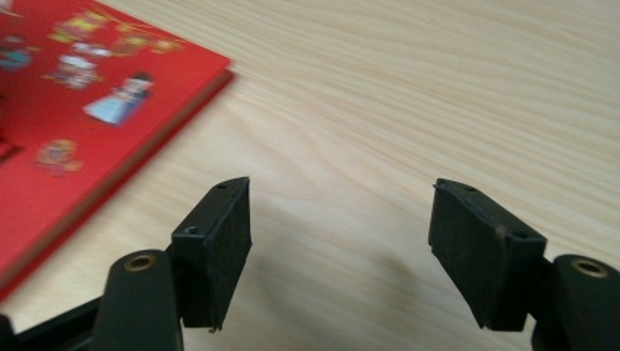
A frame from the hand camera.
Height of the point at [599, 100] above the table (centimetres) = 0
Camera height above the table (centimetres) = 11
